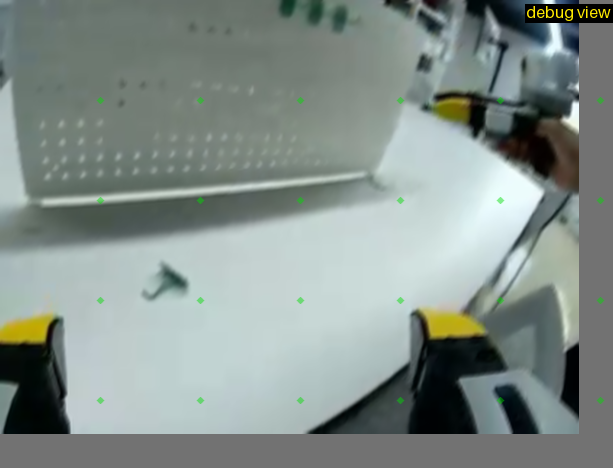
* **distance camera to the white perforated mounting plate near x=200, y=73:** 35.0 cm.
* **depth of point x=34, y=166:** 29.3 cm.
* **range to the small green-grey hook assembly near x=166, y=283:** 32.9 cm.
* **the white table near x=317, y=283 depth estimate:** 40.9 cm.
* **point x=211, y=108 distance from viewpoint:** 39.3 cm.
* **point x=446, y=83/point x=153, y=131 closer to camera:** Point x=153, y=131.
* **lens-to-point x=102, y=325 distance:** 25.8 cm.
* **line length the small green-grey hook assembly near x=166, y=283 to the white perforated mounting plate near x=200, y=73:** 26.5 cm.
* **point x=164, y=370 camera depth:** 25.1 cm.
